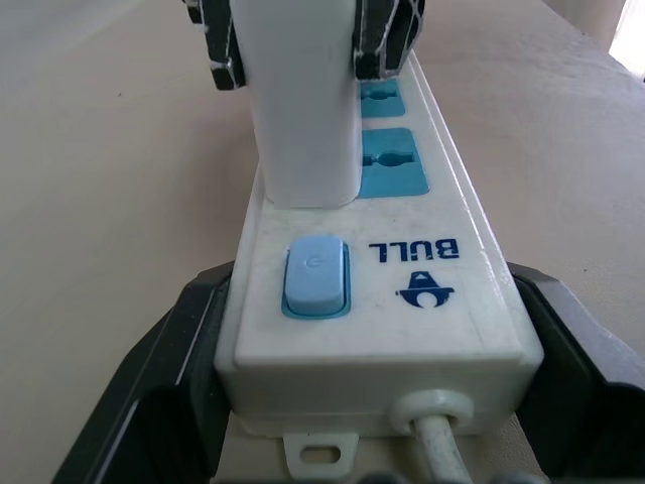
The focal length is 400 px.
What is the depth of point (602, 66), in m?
0.21
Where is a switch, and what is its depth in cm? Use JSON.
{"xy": [314, 281], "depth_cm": 7.3}
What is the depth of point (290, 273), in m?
0.07
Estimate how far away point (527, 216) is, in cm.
13.0
